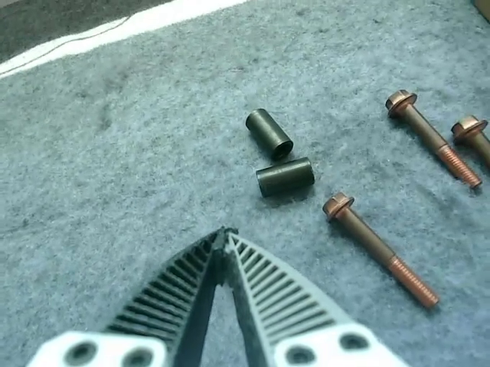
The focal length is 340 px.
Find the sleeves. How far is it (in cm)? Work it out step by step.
Location: (269, 133)
Opposite edges: (250, 112), (286, 155)
Apparent span = √((286 − 250)² + (155 − 112)²) = 56 px
True span ≈ 3.9 cm
Distance from the camera = focal length × true span ÷ apparent span = 340 × 3.9 ÷ 56 = 23.7 cm
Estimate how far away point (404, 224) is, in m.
0.201
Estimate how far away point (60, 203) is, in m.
0.253
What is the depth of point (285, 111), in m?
0.253
